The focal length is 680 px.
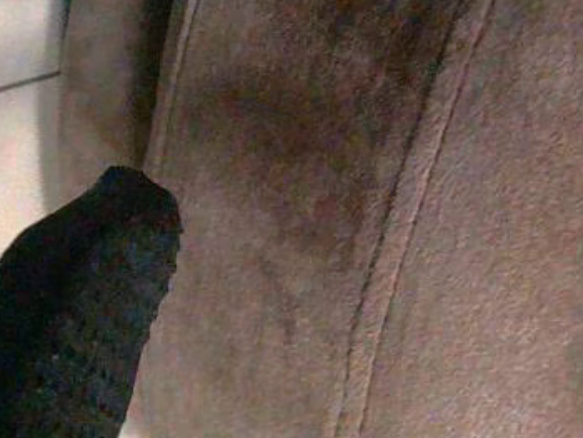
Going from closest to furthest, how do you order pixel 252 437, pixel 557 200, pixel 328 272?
pixel 557 200 → pixel 328 272 → pixel 252 437

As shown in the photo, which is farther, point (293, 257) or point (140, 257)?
point (293, 257)

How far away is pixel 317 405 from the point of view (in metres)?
0.220

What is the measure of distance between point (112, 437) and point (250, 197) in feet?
0.482

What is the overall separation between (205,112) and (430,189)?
10.0 cm

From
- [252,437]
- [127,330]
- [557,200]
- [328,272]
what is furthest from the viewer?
[252,437]

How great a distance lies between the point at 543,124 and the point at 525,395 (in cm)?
7.8

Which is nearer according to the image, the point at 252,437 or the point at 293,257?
the point at 293,257

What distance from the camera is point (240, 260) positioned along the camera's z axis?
0.235m

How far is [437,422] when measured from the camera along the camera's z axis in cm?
19.7

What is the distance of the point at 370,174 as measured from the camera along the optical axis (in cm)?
18.4

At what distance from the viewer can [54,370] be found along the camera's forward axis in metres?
0.068

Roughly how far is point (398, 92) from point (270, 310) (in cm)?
8.8

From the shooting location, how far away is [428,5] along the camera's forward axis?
0.165 m

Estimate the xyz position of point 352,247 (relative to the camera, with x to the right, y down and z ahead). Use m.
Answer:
(0.018, 0.008, 0.193)

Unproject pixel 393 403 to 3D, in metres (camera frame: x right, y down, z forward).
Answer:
(0.030, 0.053, 0.200)

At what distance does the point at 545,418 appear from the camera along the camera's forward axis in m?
0.193

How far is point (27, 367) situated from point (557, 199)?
0.137 m

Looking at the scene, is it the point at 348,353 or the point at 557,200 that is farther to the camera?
the point at 348,353

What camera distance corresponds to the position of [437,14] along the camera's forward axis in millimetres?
163

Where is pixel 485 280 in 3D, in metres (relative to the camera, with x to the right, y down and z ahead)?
(0.051, 0.016, 0.175)

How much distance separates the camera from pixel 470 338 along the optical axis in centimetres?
18.3
